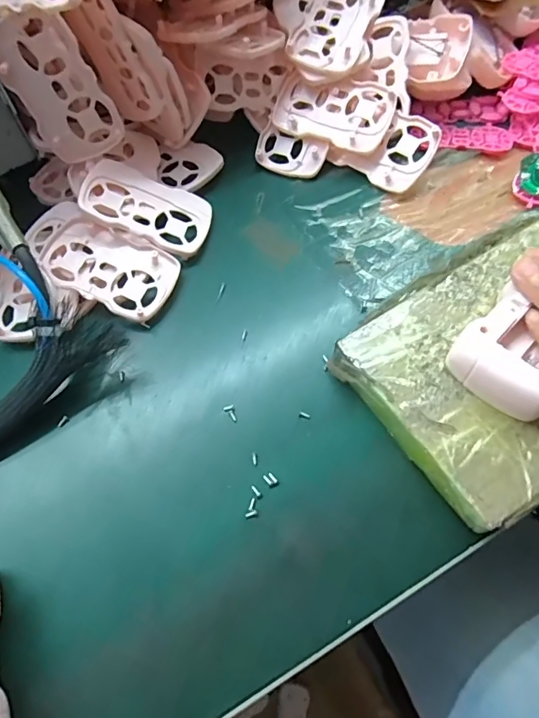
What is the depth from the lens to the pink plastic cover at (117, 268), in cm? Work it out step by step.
Edge pixels: (48, 239), (169, 297)
Real size parallel to the image plane ~ 9.1 cm
Apparent size = sqrt((169 - 48)**2 + (297 - 239)**2) = 134 px
Focal length ~ 460 px
Depth = focal length * real size / apparent size = 460 * 9.1 / 134 = 31.2 cm
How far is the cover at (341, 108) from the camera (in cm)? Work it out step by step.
Edge pixels: (279, 94), (390, 127)
Real size parallel to the image plane ~ 8.9 cm
Apparent size = sqrt((390 - 279)**2 + (127 - 94)**2) = 116 px
Depth = focal length * real size / apparent size = 460 * 8.9 / 116 = 35.3 cm
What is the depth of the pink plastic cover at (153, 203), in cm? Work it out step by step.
Edge pixels: (83, 179), (207, 235)
Real size parallel to the image plane ~ 9.6 cm
Apparent size = sqrt((207 - 83)**2 + (235 - 179)**2) = 136 px
Depth = focal length * real size / apparent size = 460 * 9.6 / 136 = 32.5 cm
